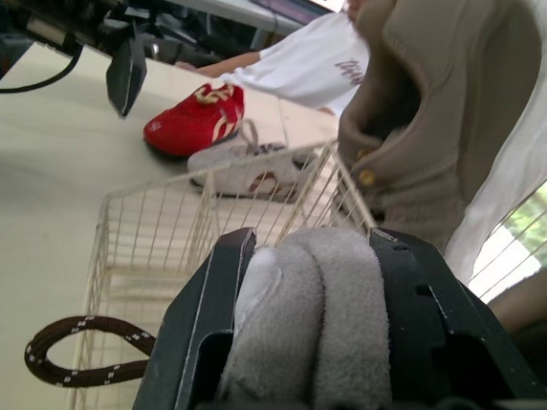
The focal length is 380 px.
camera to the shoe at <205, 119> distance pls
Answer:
18.5 inches
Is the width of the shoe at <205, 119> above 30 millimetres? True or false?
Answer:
true
